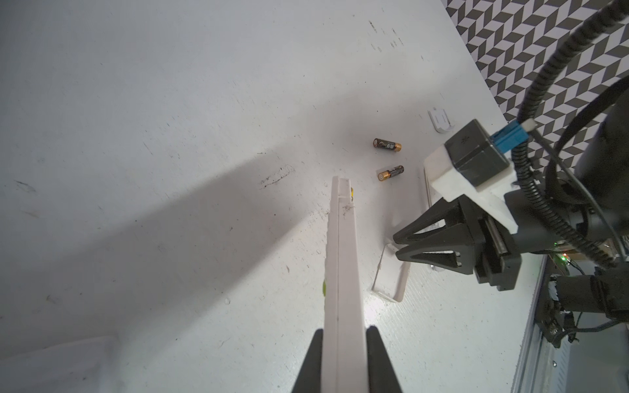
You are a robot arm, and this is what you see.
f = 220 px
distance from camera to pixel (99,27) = 17.8cm
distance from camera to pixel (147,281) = 15.3cm
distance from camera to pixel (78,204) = 14.6cm
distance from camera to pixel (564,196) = 17.3cm
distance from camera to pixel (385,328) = 23.7cm
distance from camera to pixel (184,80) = 20.0cm
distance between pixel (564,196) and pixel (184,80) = 33.2cm
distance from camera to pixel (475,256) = 20.0cm
